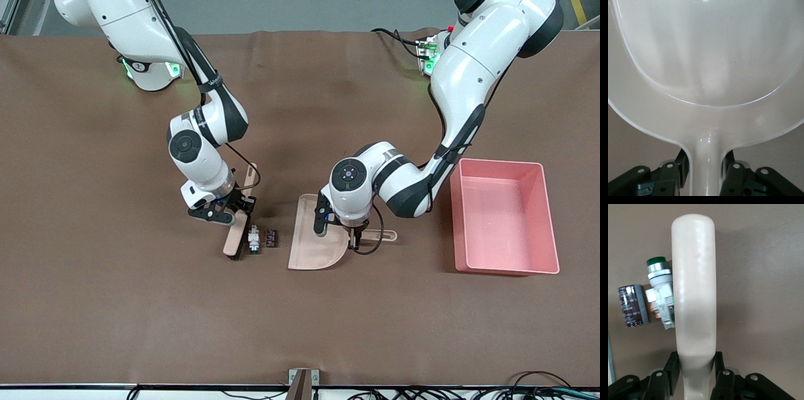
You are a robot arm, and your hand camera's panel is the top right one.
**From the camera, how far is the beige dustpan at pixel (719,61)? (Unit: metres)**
The depth of the beige dustpan at pixel (719,61) is 0.170 m.

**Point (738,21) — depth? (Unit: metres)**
The range from the camera to point (738,21) is 0.155 m.

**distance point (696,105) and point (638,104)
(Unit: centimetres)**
Between point (696,105) and point (638,104), the distance is 6.1 cm.

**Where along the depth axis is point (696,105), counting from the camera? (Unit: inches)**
The camera is separated from point (696,105) by 7.3 in.

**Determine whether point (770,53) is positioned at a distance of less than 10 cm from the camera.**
no

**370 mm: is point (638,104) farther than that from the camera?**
no

